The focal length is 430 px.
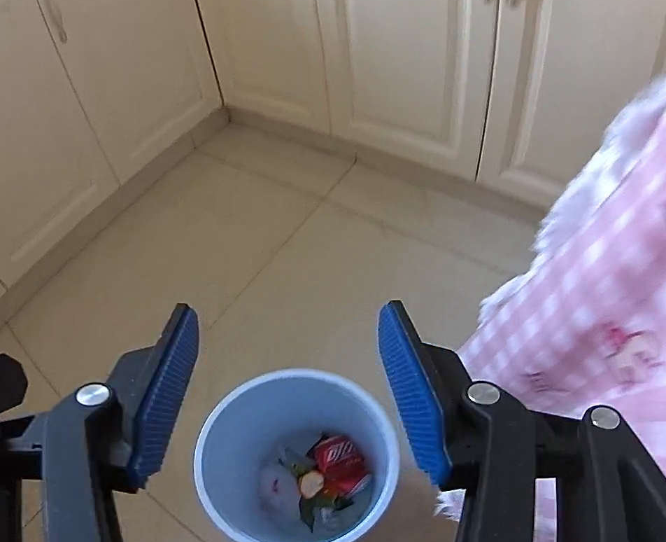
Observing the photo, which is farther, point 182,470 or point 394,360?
point 182,470

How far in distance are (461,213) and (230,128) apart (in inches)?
31.24

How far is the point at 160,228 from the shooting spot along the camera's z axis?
3.569 feet

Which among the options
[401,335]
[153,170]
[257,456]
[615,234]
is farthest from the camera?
[153,170]

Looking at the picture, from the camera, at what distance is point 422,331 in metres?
0.866

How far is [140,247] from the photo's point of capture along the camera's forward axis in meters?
1.051

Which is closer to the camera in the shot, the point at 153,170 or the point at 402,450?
the point at 402,450

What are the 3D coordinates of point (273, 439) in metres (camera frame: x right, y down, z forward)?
(-0.091, 0.279, 0.668)

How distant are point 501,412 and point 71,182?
1.127 metres

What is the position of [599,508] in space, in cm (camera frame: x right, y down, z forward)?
(4.5, 4.1, 5.4)

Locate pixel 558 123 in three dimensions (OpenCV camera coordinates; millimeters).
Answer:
(458, -272, 741)

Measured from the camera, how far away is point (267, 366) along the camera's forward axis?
0.846 meters

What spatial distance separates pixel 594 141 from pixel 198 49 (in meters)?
1.063

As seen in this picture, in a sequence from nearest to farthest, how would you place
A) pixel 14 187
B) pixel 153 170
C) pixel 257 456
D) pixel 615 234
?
pixel 615 234
pixel 257 456
pixel 14 187
pixel 153 170

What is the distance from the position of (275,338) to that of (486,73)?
684mm

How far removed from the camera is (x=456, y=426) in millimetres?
81

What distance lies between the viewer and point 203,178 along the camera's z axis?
119.6cm

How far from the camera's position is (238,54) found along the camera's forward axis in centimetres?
107.6

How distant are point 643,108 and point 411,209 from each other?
34.81 inches

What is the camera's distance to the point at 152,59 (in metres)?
0.967

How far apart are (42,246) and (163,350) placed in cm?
109.9

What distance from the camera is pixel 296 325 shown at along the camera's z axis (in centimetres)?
89.7
